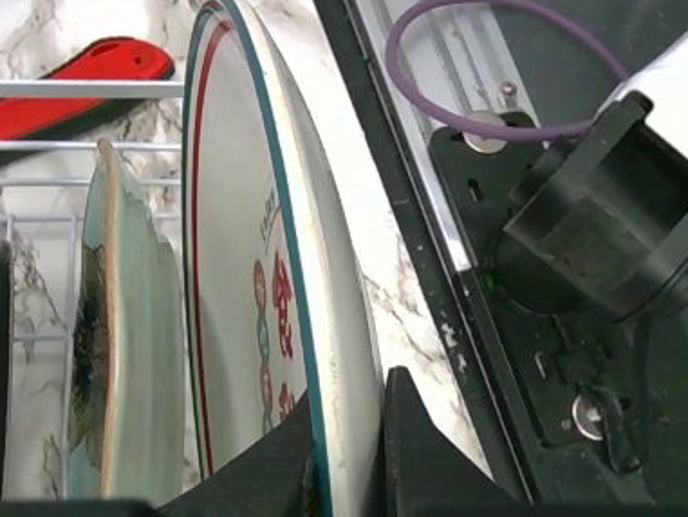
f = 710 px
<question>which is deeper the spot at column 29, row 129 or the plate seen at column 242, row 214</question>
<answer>The spot at column 29, row 129.</answer>
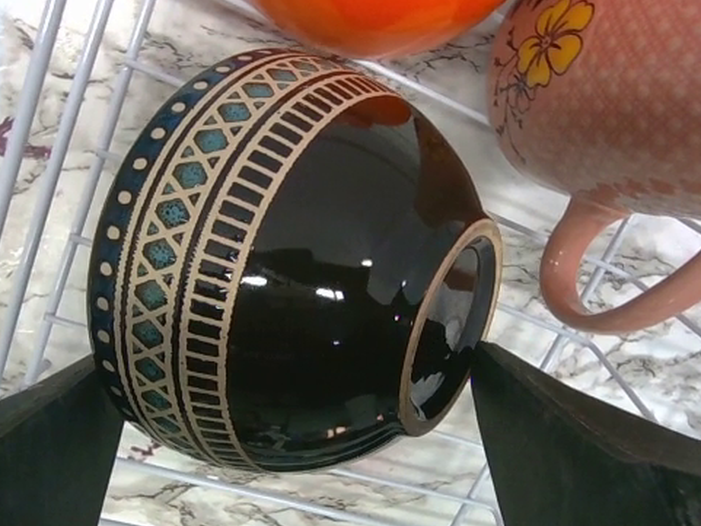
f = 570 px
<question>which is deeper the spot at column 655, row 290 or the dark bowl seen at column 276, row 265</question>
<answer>The spot at column 655, row 290.</answer>
